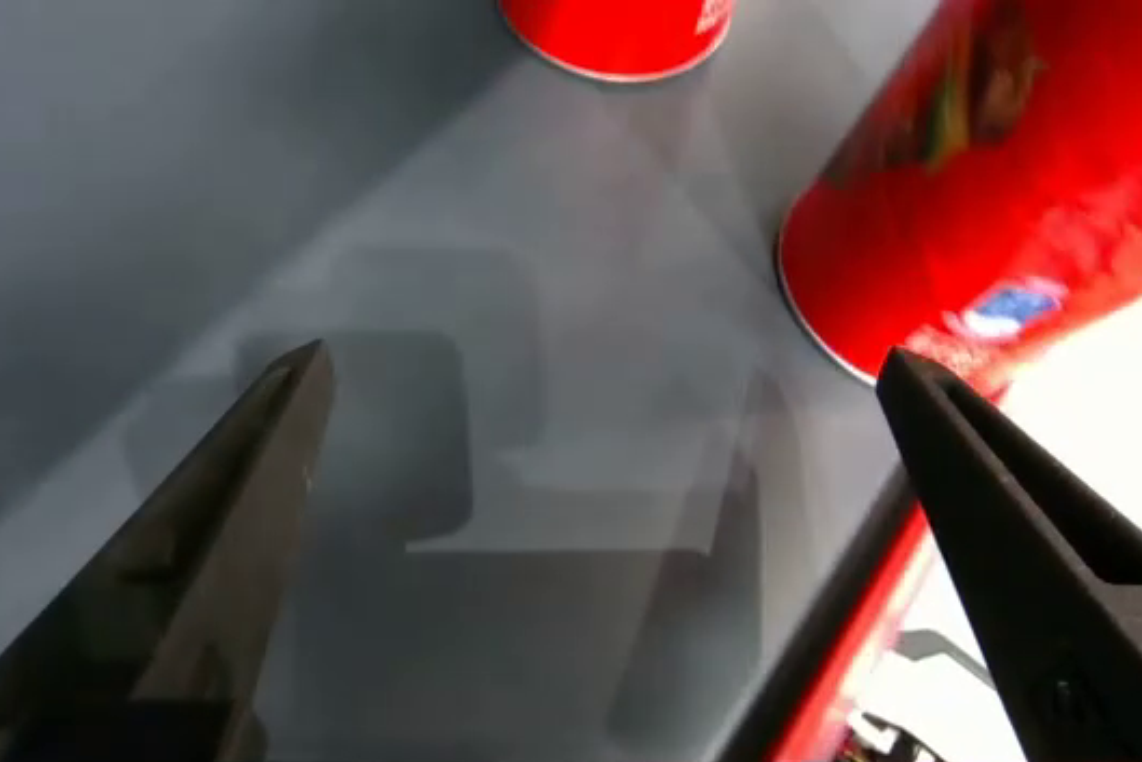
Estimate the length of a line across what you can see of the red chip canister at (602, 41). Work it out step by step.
True size ≈ 5.3 cm
Edges: (523, 41), (722, 41)
Size in the image = 722 - 523 = 199 px
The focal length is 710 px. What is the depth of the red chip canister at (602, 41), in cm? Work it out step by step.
Distance = focal length · true size / size in the image = 710 · 5.3 / 199 = 18.9 cm
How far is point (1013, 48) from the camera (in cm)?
10.1
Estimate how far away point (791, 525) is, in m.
0.151
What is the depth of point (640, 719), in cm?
13.5
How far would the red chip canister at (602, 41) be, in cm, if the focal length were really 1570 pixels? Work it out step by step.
Distance = focal length · true size / size in the image = 1570 · 5.3 / 199 = 41.8 cm
